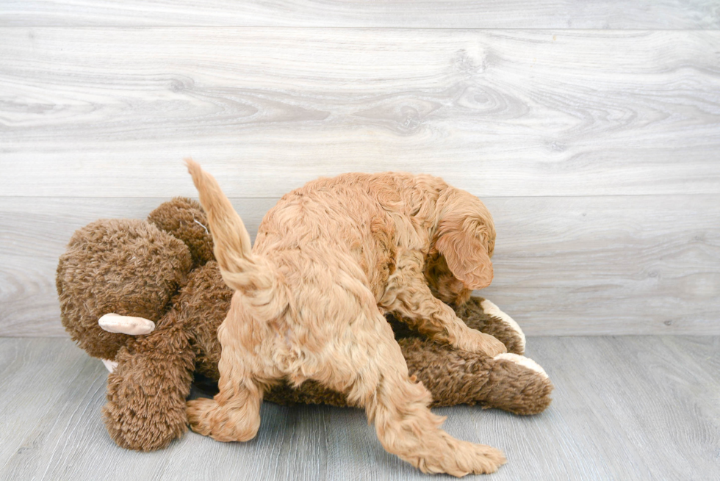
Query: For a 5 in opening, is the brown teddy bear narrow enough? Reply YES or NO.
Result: NO
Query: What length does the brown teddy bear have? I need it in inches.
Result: 21.6
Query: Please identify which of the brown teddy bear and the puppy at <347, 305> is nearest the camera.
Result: puppy
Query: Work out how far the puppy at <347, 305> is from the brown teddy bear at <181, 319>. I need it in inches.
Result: 8.7
